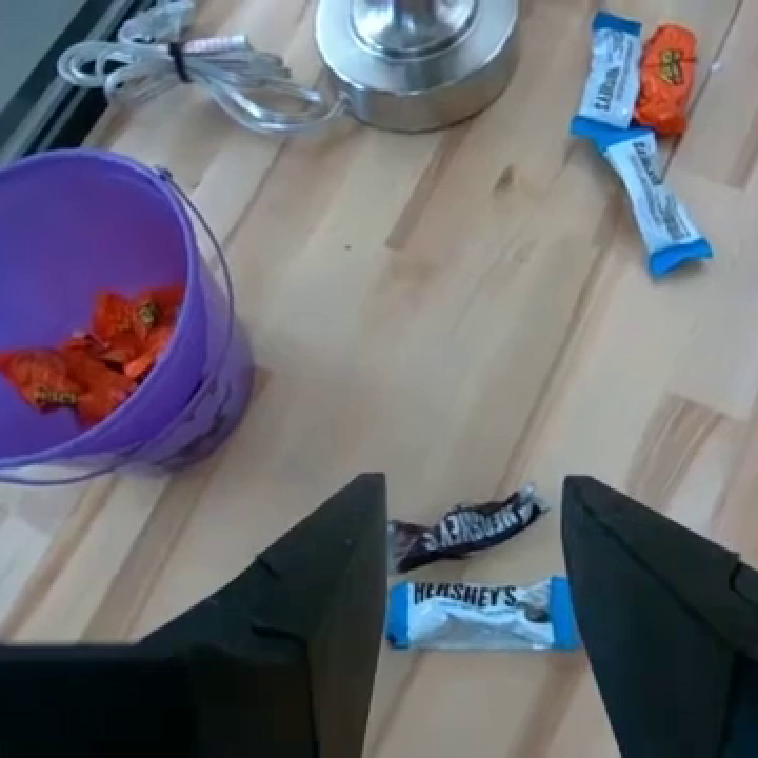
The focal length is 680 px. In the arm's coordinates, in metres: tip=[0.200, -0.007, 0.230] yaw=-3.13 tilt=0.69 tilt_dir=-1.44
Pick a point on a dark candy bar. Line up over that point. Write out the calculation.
Dark candy bar: at (468, 523)
Going straight down, the gripper lands at: (483, 584)
Gap right in the picture ≈ -0.007 m
Gap up in the picture ≈ 0.028 m
Picture right, in the arm's axes = (cos(yaw), sin(yaw)) = (cos(-3.13), sin(-3.13)) = (-1.000, -0.012)
Picture up, in the arm's axes = (-sin(yaw), cos(yaw)) = (0.012, -1.000)
Move = gap right × picture right + gap up × picture up = -0.007 × (-1.000, -0.012) + 0.028 × (0.012, -1.000) = (0.007, -0.028) m
Goal = tip + move = (0.200, -0.007) + (0.007, -0.028) = (0.207, -0.035) m
Distance to move = √(0.007² + (-0.028)²) = 0.029 m
Lined up before the move (within 0.02 m)? 0.029 ≥ 0.02, so no
